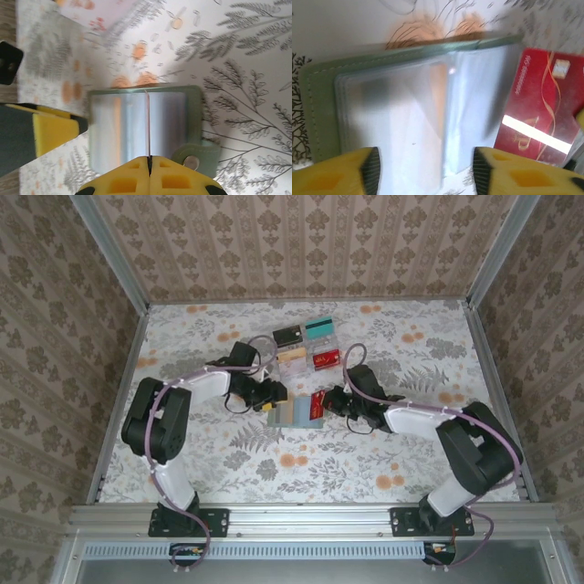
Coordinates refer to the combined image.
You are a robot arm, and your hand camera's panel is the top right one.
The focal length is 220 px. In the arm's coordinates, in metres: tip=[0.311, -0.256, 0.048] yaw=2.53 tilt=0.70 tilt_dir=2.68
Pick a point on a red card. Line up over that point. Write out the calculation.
Red card: pixel (542, 110)
Going straight down, the gripper lands at: (393, 130)
Offset right in the image ≈ 0.098 m
Offset up in the image ≈ -0.012 m (as if seen from straight overhead; perspective puts the point's pixel above the landing spot)
Image right, in the arm's axes = (cos(yaw), sin(yaw)) = (cos(2.53), sin(2.53)) = (-0.819, 0.574)
Image up, in the arm's axes = (-sin(yaw), cos(yaw)) = (-0.574, -0.819)
Move = offset right × image right + offset up × image up = 0.098 × (-0.819, 0.574) + (-0.012) × (-0.574, -0.819) = (-0.073, 0.066) m
New position = tip + move = (0.311, -0.256) + (-0.073, 0.066) = (0.238, -0.190) m
Distance to move = √((-0.073)² + 0.066²) = 0.098 m
Already lined up (within 0.02 m)? 0.098 ≥ 0.02, so no
